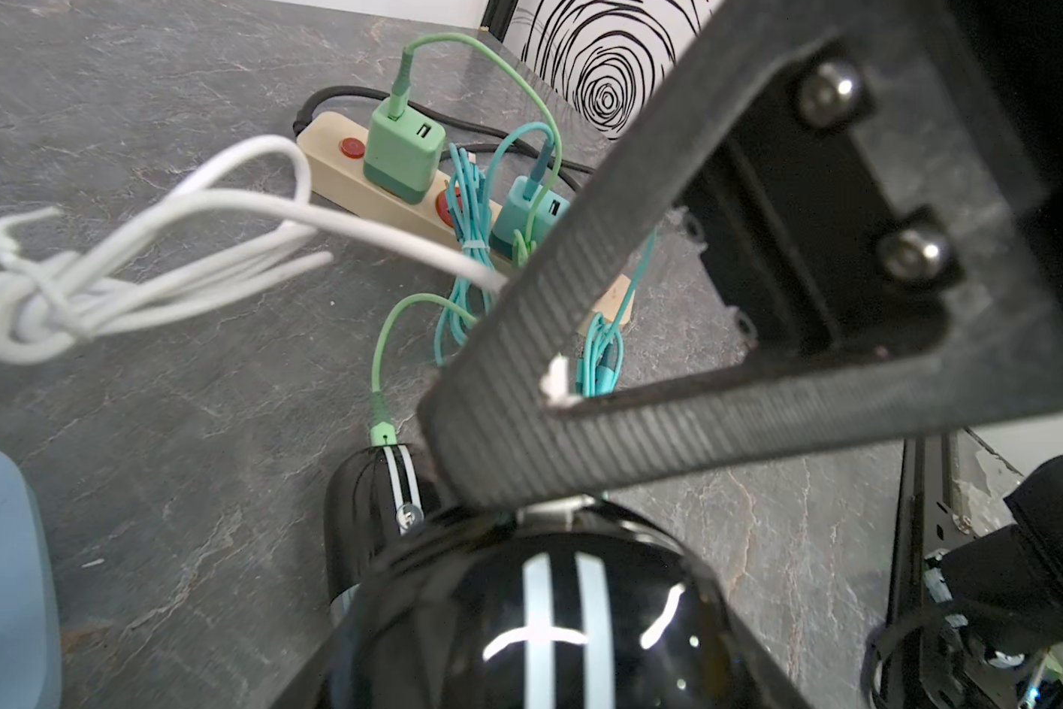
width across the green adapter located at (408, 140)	4.5 centimeters
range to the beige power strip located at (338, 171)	32.7 centimeters
